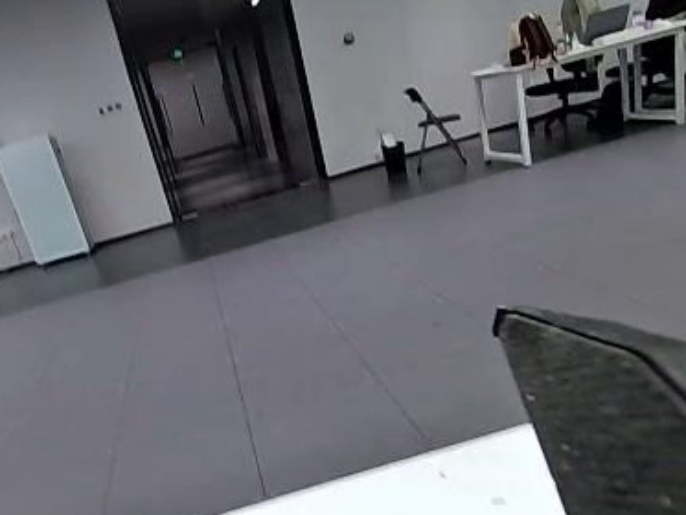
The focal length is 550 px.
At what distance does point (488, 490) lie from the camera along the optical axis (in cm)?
41.0

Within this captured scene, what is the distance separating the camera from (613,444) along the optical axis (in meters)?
0.07

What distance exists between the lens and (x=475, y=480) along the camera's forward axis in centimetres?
42.1

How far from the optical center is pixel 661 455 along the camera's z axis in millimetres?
68
